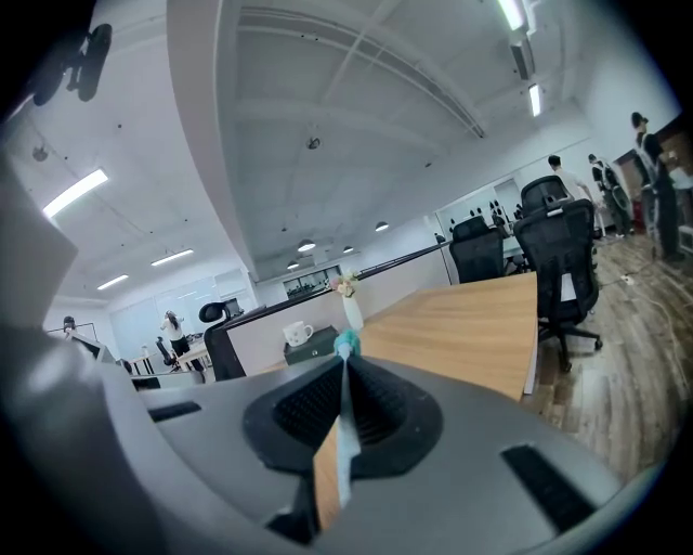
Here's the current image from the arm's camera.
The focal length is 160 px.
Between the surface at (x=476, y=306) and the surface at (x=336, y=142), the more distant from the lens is the surface at (x=336, y=142).
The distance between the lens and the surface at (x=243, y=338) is 0.6 metres.
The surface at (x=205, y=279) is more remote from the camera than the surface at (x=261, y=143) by 2.0 metres.
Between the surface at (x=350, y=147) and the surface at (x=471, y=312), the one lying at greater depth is the surface at (x=350, y=147).
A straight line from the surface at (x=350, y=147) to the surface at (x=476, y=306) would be 3.5 metres long.
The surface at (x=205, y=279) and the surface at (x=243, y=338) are 5.1 metres apart.
